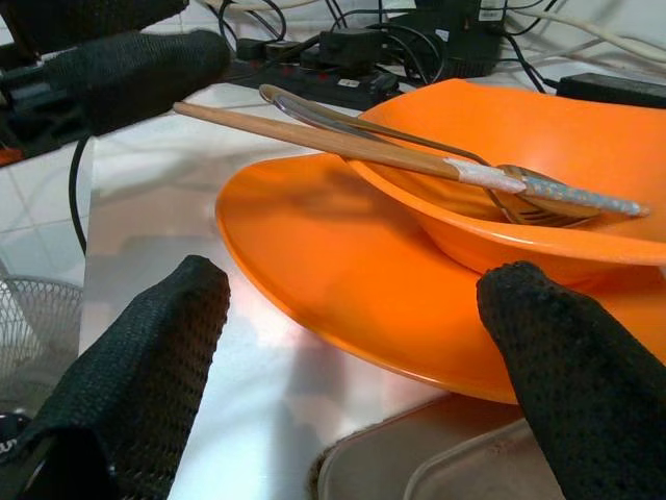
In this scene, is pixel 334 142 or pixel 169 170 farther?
pixel 169 170

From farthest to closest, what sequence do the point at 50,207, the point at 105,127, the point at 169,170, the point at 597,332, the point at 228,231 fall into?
the point at 50,207
the point at 169,170
the point at 228,231
the point at 105,127
the point at 597,332

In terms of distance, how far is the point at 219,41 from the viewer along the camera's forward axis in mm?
154

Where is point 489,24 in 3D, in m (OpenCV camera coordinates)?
(0.208, -0.296, 0.547)

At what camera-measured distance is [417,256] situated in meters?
0.208

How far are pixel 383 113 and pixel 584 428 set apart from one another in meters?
0.207

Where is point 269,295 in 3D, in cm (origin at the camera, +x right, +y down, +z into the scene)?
(-2.8, 2.1, 18.0)

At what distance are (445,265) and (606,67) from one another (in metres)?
0.445

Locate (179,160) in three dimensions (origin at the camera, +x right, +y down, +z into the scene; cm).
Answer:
(-12.5, -7.0, 33.6)

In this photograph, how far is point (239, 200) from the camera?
0.234m

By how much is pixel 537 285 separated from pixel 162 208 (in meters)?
0.244

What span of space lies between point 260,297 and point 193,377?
11.5 centimetres

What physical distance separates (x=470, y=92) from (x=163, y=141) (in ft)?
0.863

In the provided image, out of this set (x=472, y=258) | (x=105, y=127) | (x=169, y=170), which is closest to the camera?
(x=105, y=127)

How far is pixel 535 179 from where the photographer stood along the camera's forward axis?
173 mm

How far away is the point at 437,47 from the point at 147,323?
1.536ft

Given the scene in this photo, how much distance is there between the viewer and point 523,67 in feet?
1.691

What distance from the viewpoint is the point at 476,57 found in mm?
560

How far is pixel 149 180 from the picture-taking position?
0.307 m

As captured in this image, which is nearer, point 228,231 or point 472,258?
point 472,258

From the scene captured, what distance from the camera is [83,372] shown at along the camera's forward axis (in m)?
0.060

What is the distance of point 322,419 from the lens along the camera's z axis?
5.77 inches

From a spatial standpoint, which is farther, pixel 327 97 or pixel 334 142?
pixel 327 97
